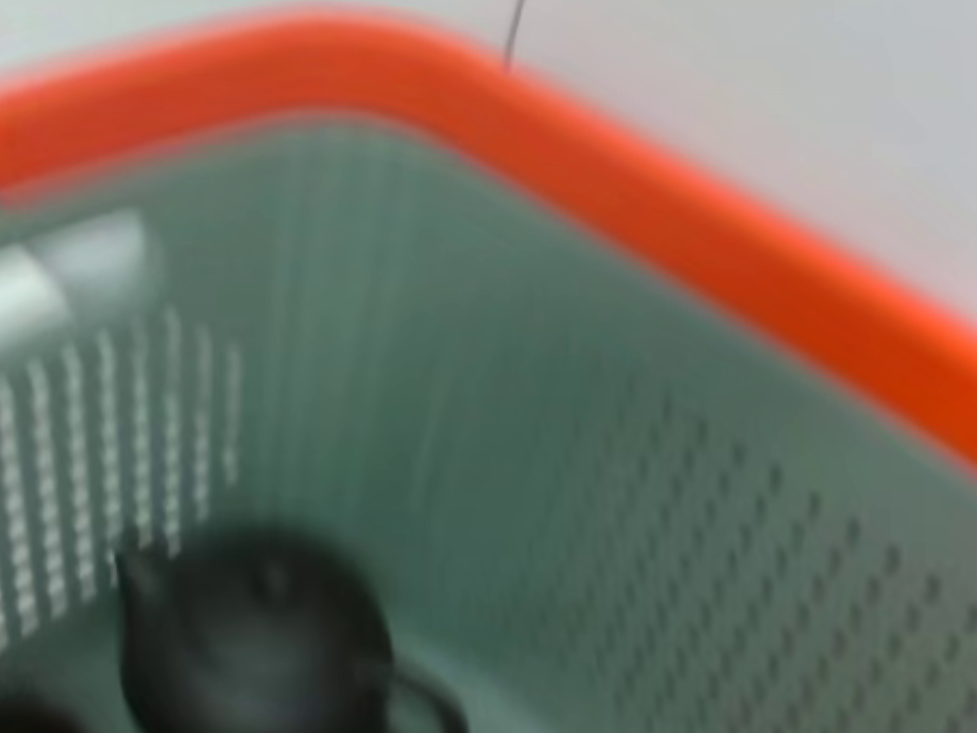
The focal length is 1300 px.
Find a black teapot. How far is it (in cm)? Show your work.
Pixel: (264, 677)
Opposite edges: (121, 670), (390, 645)
Span in the image = sqrt((390 - 121)^2 + (670 - 645)^2) = 270 px
Real span: about 8.0 cm
Depth = focal length * real span / span in the image = 1300 * 8.0 / 270 = 38.5 cm
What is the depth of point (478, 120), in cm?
31.9
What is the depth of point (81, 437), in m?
0.35
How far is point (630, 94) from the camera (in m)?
0.32
